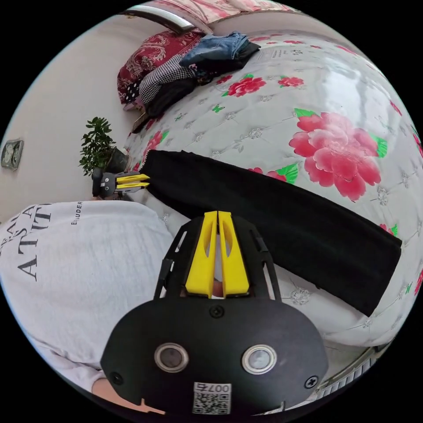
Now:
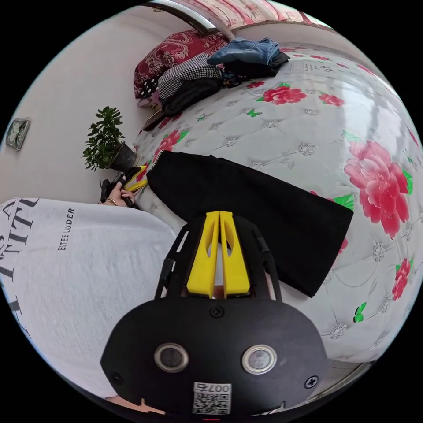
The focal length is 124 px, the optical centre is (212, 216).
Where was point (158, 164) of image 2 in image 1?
[147, 163]
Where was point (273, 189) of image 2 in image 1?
[225, 171]
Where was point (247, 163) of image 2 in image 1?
[208, 154]
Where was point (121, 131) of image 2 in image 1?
[111, 137]
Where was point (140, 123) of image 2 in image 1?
[128, 126]
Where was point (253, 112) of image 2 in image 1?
[218, 107]
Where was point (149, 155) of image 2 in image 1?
[139, 156]
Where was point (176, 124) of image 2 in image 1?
[159, 124]
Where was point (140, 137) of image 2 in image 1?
[130, 139]
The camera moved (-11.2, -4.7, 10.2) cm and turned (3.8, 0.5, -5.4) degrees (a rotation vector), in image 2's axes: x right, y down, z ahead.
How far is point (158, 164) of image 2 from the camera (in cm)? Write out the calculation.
Same point in image 1: (147, 163)
Lens distortion: too large to triangulate
Depth by eye ≈ 67.3 cm
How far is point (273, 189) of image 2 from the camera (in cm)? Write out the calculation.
Same point in image 1: (225, 171)
Lens distortion: too large to triangulate
Depth by eye ≈ 30.8 cm
